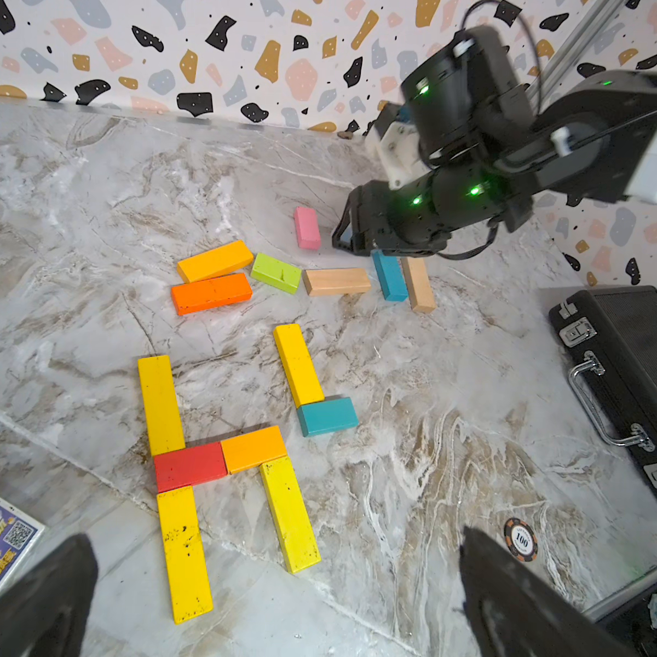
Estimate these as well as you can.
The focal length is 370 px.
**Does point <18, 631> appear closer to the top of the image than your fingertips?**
No.

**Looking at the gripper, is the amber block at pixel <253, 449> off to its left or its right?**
Left.

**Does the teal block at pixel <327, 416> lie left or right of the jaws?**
Right.

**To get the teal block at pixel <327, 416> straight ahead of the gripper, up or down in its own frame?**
Down.

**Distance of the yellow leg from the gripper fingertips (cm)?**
25.8 centimeters.

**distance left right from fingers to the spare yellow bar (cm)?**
2.5 centimeters to the right.

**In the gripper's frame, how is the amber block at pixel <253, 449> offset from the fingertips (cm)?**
2.1 centimeters to the left, 15.6 centimeters down, 20.8 centimeters forward.

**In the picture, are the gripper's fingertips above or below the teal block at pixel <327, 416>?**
Below.

